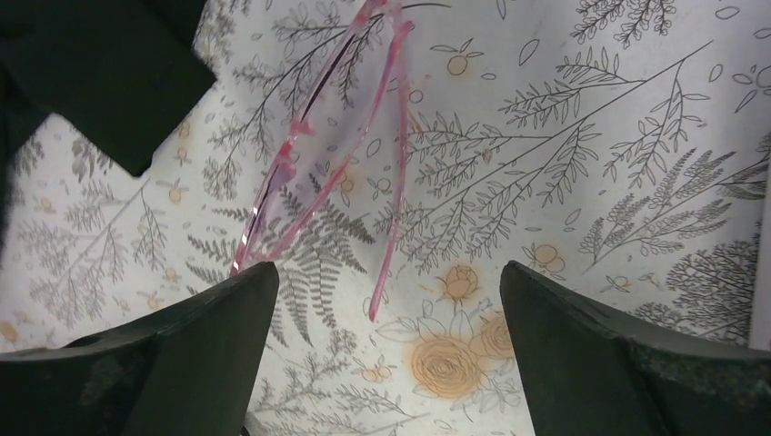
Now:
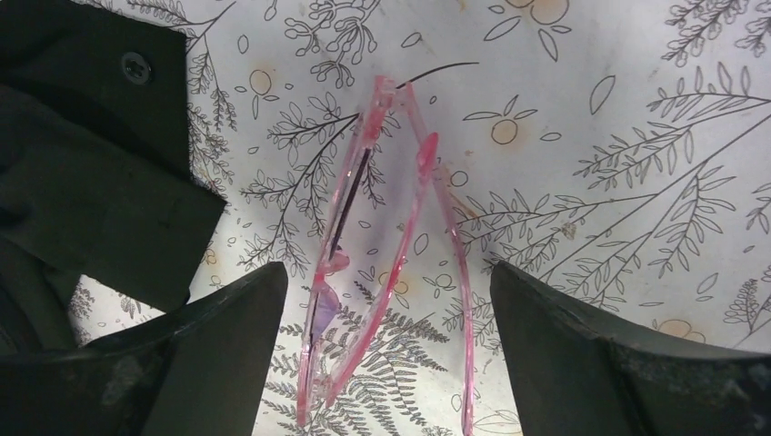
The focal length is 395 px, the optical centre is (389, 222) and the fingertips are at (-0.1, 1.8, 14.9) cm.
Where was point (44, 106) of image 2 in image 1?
out of view
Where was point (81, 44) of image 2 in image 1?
out of view
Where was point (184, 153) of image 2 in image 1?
[191, 22]
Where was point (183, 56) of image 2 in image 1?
out of view
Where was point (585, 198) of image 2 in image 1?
[503, 131]
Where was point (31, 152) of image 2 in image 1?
out of view
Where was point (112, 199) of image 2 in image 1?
[114, 45]
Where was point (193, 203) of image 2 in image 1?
[185, 72]
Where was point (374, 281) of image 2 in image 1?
[326, 176]
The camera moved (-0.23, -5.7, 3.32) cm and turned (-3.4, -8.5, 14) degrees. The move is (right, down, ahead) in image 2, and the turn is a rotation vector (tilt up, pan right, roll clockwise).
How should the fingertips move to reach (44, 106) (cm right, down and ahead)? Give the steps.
Same point in image 1: out of view, so can't triangulate
Estimated depth ≈ 15.3 cm
Right of the camera ≈ -13.6 cm
Down from the camera ≈ -4.6 cm
Offset = (right, down, depth) − fingertips = (-13.6, -4.6, 15.3) − (-0.1, 1.8, 14.9) = (-13.5, -6.4, 0.4) cm
Between the fingers? no
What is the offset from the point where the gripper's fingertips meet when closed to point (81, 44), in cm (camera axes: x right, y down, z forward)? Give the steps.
Same point in image 1: out of view, so can't triangulate
Estimated depth ≈ 14.8 cm
Right of the camera ≈ -11.7 cm
Down from the camera ≈ -6.8 cm
Offset = (right, down, depth) − fingertips = (-11.7, -6.8, 14.8) − (-0.1, 1.8, 14.9) = (-11.6, -8.6, -0.1) cm
Between the fingers? no
